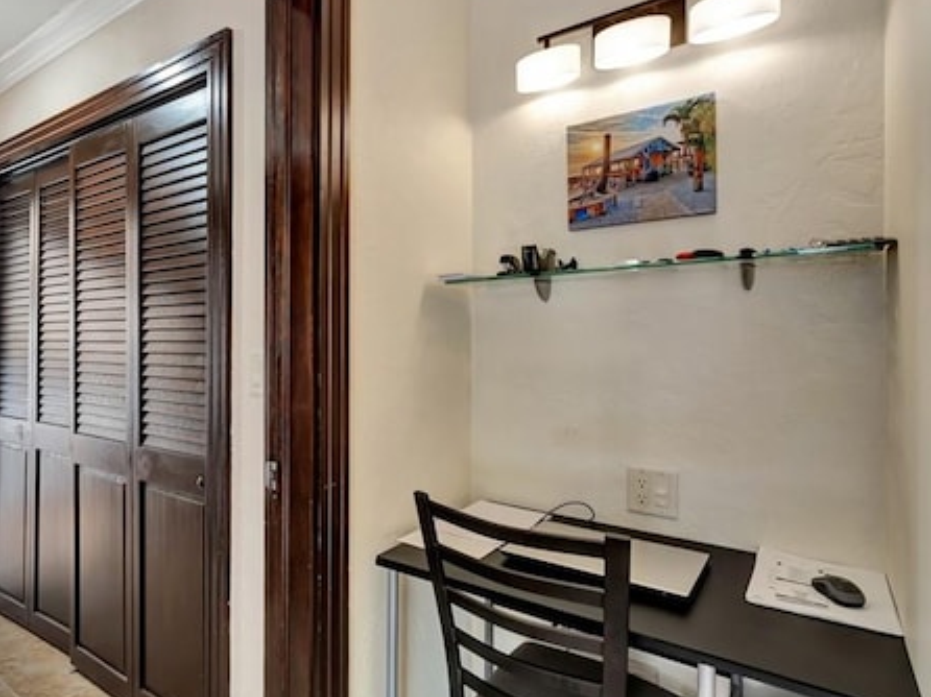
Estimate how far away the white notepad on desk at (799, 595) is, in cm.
115.2
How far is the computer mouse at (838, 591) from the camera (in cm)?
111.6
